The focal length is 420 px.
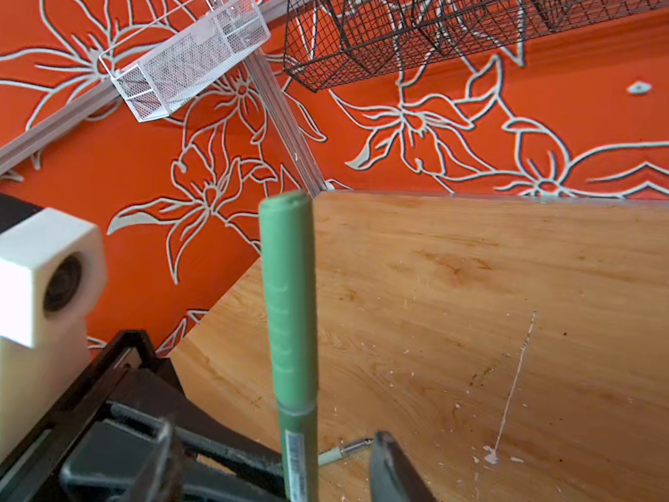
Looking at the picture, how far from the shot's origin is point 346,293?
690mm

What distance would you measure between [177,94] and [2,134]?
278 millimetres

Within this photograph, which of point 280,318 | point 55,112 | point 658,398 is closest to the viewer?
point 280,318

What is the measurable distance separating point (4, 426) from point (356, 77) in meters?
0.538

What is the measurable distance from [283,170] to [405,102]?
1.144ft

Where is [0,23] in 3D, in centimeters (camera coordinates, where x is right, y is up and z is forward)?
(-51.5, 32.8, 55.3)

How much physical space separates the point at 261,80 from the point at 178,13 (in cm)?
21.3

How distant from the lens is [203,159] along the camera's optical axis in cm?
82.3

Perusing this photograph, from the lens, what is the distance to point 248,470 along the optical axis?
151 mm

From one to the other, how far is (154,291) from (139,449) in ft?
2.300

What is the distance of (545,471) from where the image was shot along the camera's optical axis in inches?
15.94

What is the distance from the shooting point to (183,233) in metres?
0.812

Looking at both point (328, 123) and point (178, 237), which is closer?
point (178, 237)

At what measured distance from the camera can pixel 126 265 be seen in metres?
0.737

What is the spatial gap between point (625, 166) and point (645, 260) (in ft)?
0.456

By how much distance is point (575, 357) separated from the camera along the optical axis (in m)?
0.469

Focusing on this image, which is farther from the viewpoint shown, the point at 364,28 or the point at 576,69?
the point at 364,28

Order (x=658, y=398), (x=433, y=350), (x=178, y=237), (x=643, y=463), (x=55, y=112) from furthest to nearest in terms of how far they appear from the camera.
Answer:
1. (x=178, y=237)
2. (x=55, y=112)
3. (x=433, y=350)
4. (x=658, y=398)
5. (x=643, y=463)

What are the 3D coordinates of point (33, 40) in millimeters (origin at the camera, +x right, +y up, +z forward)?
(-486, 318, 586)

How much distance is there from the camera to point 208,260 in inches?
33.73

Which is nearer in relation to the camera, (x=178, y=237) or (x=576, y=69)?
(x=576, y=69)

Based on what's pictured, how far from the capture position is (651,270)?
50.8 cm

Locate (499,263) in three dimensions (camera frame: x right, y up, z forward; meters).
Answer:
(0.217, -0.012, 0.604)
